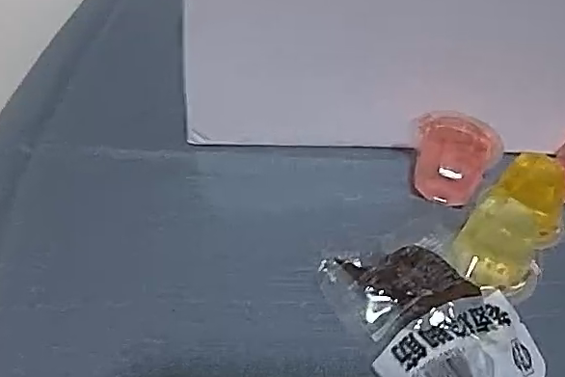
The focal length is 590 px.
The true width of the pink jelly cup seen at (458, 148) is 1.5 inches.
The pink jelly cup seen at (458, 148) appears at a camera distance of 10.8 inches.
